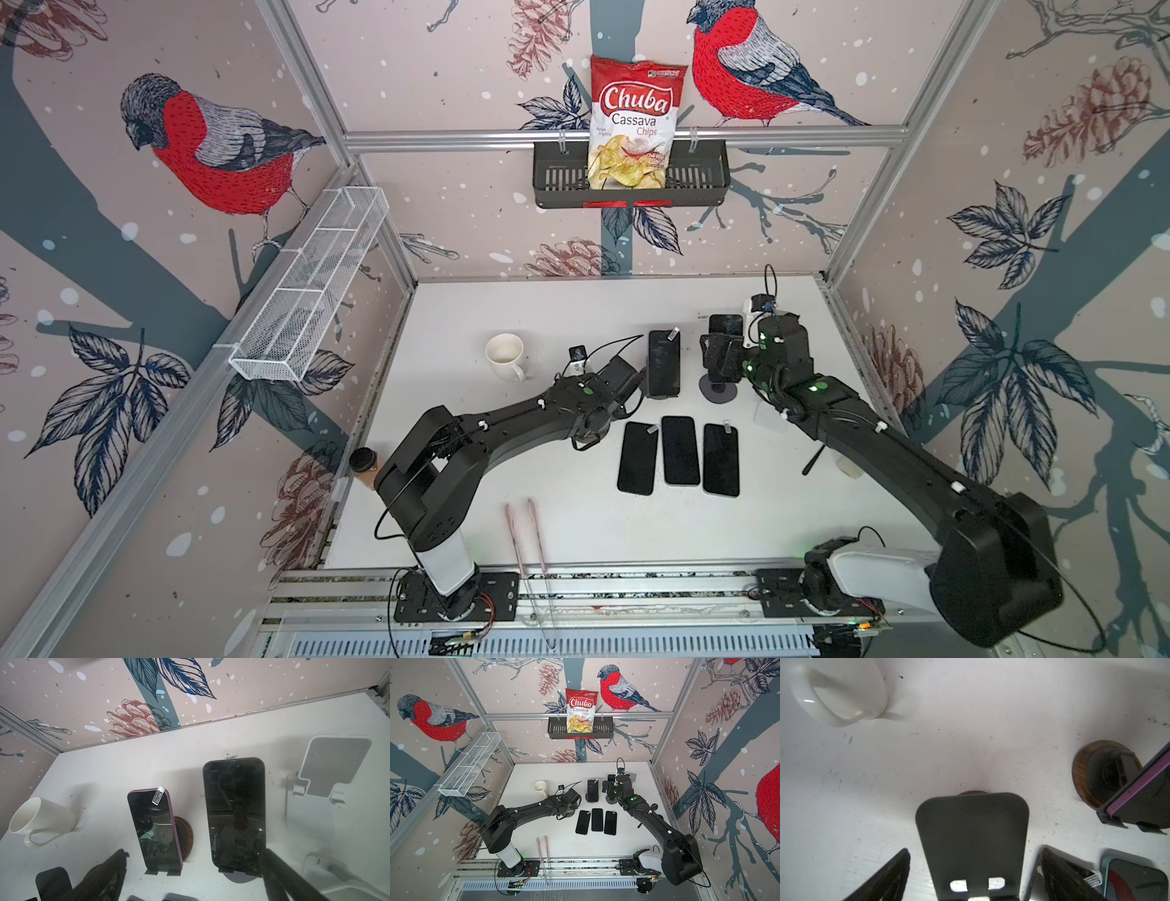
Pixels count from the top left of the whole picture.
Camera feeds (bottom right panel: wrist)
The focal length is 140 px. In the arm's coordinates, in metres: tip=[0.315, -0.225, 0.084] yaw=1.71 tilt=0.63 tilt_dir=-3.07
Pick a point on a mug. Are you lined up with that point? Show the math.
Mug: pixel (843, 690)
Where the gripper would land if lowered vertically: (973, 855)
Offset right in the image ≈ -0.120 m
Offset up in the image ≈ 0.132 m
Image right, in the arm's axes = (cos(yaw), sin(yaw)) = (cos(1.71), sin(1.71)) = (-0.139, 0.990)
Image up, in the arm's axes = (-sin(yaw), cos(yaw)) = (-0.990, -0.139)
Move = offset right · image right + offset up · image up = -0.120 · (-0.139, 0.990) + 0.132 · (-0.990, -0.139) = (-0.114, -0.137) m
Goal = tip + move = (0.315, -0.225) + (-0.114, -0.137) = (0.201, -0.362) m
Length of the move = √((-0.114)² + (-0.137)²) = 0.178 m
Lined up (within 0.02 m)? 0.178 ≥ 0.02, so no
